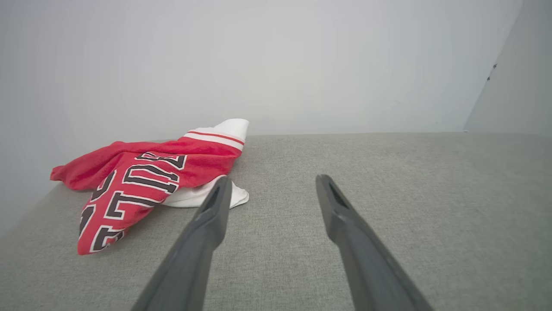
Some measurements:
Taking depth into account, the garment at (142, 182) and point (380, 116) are 606 millimeters apart.
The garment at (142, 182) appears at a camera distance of 219 millimeters.
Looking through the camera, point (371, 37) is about 509 millimeters away.
